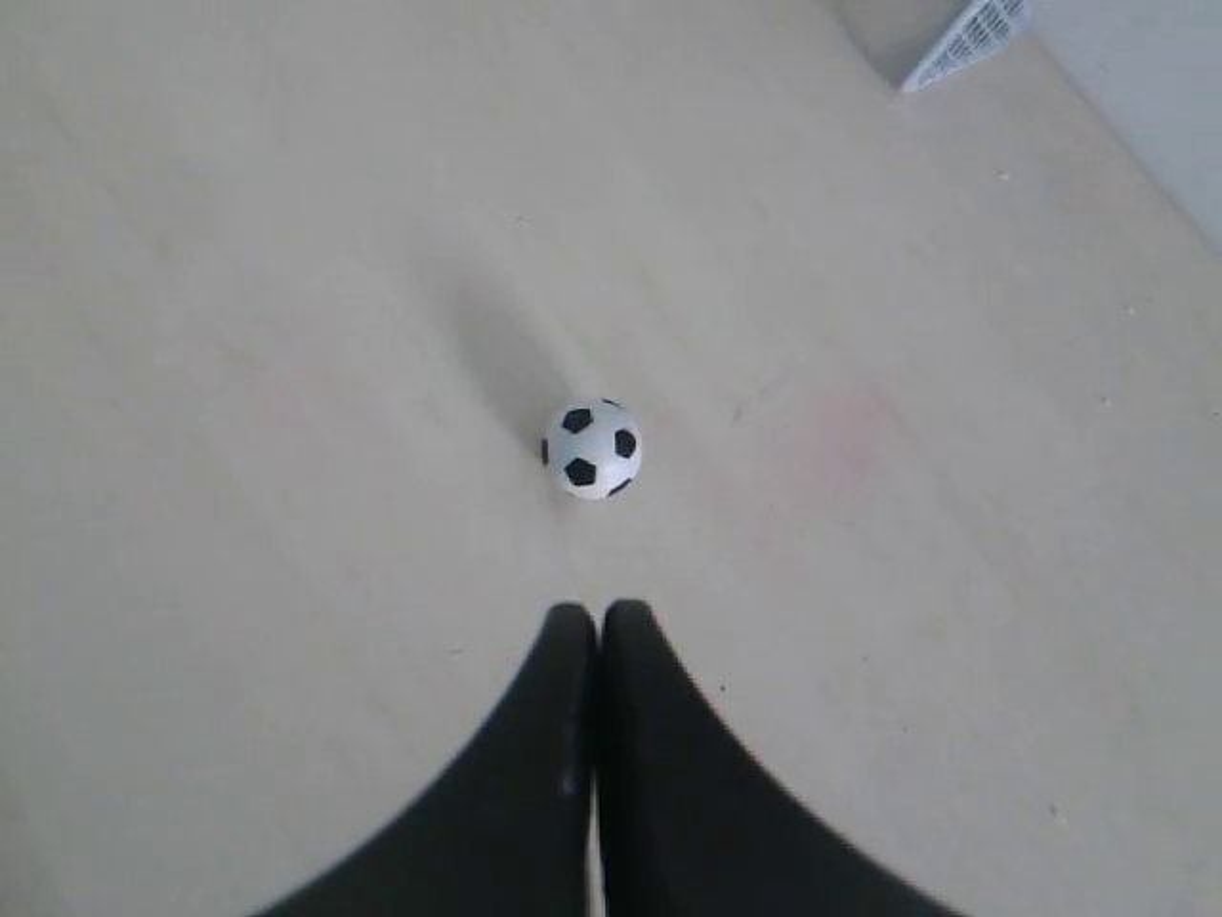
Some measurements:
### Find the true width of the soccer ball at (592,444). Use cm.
It's about 3.3 centimetres across.

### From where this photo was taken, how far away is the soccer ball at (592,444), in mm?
The depth is 312 millimetres.

